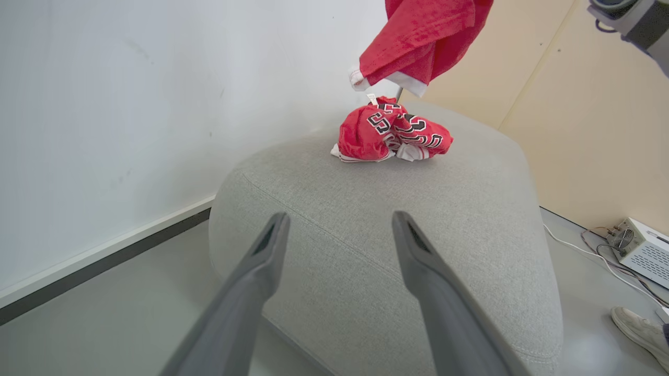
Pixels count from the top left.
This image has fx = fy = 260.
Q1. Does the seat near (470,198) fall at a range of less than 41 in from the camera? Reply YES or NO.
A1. YES

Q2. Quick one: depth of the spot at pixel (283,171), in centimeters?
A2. Looks like 40.7 cm.

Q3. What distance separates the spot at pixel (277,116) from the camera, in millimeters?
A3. It's roughly 769 mm from the lens.

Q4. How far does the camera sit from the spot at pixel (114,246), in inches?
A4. I'd estimate 20.5 in.

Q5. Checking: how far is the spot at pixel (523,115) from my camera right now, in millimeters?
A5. Roughly 1193 mm.

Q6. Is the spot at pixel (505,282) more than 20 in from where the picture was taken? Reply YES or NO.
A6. NO

